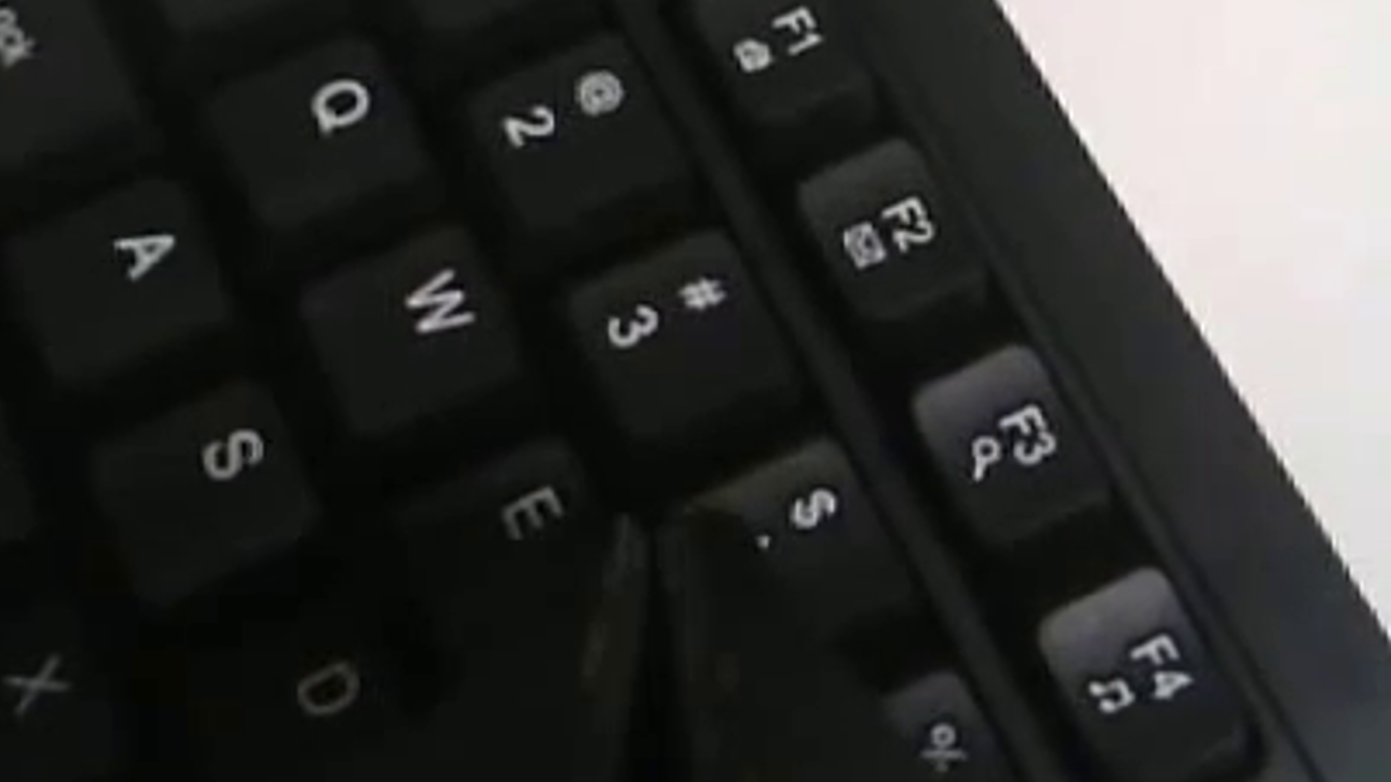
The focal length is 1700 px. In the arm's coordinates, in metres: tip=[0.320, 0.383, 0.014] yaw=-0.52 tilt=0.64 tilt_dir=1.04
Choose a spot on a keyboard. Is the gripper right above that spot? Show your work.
Keyboard: at (434, 119)
Where the gripper would land: (645, 728)
Gap right in the picture ≈ -0.019 m
Gap up in the picture ≈ 0.049 m
Picture right, in the arm's axes = (cos(yaw), sin(yaw)) = (cos(-0.52), sin(-0.52)) = (0.868, -0.497)
Picture up, in the arm's axes = (-sin(yaw), cos(yaw)) = (0.497, 0.868)
Move = gap right · picture right + gap up · picture up = -0.019 · (0.868, -0.497) + 0.049 · (0.497, 0.868) = (0.008, 0.052) m
Target = tip + move = (0.320, 0.383) + (0.008, 0.052) = (0.328, 0.435) m
Distance to move = √(0.008² + 0.052²) = 0.053 m
Lined up (within 0.02 m)? 0.053 ≥ 0.02, so no
